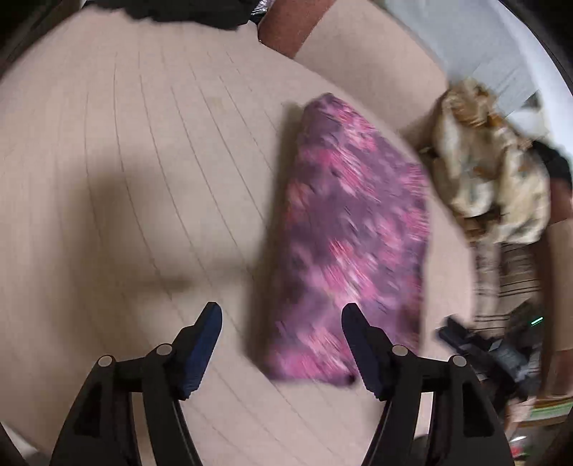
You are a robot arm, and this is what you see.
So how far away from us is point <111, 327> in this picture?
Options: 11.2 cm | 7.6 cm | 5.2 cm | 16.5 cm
11.2 cm
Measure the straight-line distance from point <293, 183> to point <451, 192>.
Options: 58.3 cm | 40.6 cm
40.6 cm
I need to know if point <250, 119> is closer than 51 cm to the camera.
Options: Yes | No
Yes
